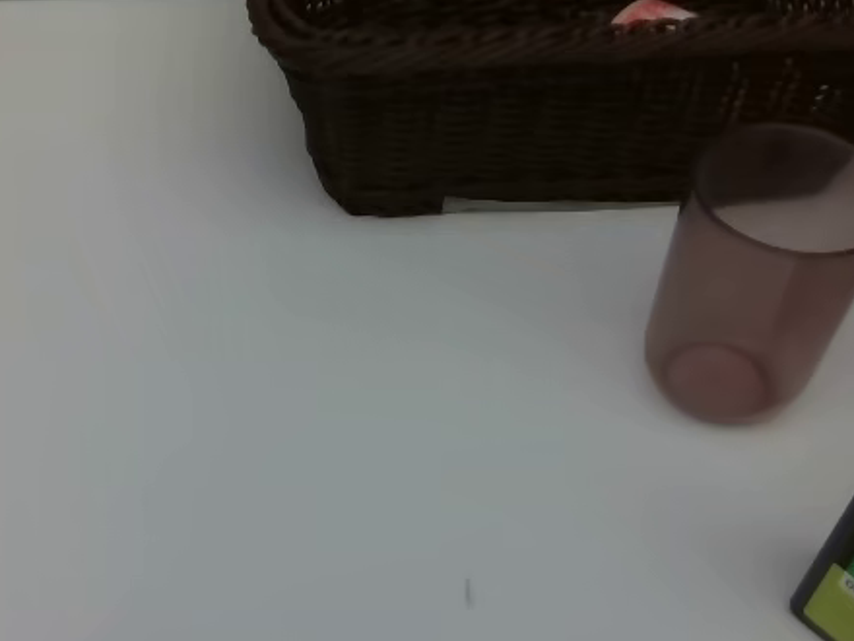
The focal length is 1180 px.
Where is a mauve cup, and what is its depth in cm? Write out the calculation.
Location: (788, 212)
Edge pixels: (678, 406), (828, 134)
Size in the image = sqrt((828 - 678)**2 + (406 - 134)**2) = 311 px
Actual size ~ 11.5 cm
Distance = focal length * actual size / size in the image = 1180 * 11.5 / 311 = 43.6 cm
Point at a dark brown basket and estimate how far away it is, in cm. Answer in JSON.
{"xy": [435, 94], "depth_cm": 49.8}
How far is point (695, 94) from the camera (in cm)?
49.5
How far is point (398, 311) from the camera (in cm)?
52.5
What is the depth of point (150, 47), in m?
0.664
